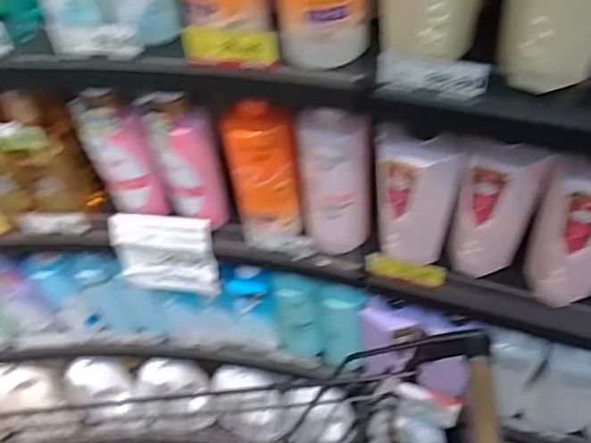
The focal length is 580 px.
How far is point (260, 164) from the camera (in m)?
0.713
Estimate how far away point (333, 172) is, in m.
0.695
